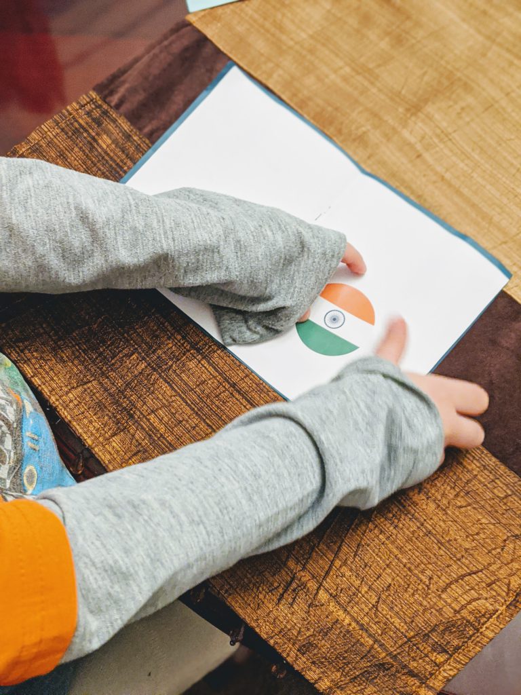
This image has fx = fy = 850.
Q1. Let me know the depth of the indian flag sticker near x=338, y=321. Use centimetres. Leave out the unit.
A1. 61.3

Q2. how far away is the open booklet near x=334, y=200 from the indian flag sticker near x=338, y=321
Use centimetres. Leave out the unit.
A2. 9.6

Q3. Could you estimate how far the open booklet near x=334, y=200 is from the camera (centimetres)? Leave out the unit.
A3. 64.0

